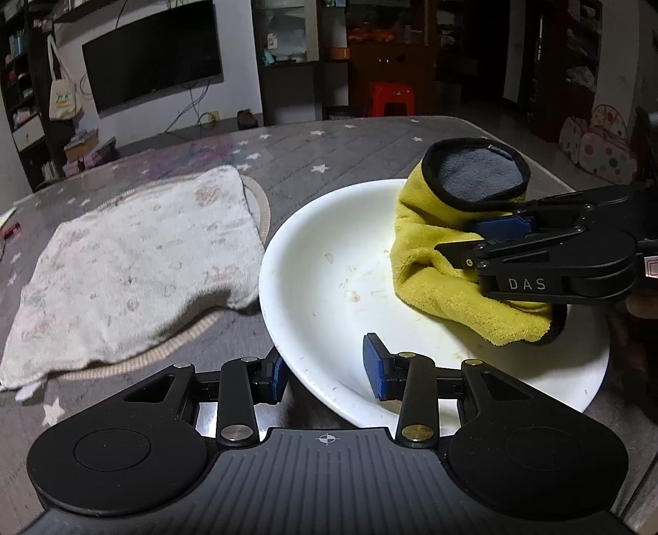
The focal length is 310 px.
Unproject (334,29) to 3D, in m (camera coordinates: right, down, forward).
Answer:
(0.052, -1.711, 1.690)

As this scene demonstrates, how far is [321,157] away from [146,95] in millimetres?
2228

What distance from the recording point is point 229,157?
43.6cm

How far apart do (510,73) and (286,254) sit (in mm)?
5351

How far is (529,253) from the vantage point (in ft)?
0.441

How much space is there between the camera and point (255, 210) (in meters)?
0.314

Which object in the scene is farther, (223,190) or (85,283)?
(223,190)

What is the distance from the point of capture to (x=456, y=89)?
11.393ft

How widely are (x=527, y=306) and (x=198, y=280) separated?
23.6 cm

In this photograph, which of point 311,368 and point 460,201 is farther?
point 460,201

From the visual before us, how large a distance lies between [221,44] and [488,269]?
2.377 meters

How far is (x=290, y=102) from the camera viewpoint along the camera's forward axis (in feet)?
6.467

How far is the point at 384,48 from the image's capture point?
6.137 ft

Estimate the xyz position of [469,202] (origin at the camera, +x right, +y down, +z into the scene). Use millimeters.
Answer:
(110, -52, 216)

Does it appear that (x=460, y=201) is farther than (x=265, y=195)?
No

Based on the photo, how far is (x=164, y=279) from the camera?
0.240 m

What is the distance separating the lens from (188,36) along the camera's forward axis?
1530 millimetres

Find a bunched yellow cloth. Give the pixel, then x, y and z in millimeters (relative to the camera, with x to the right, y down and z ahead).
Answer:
(436, 264), at (75, -4, 204)
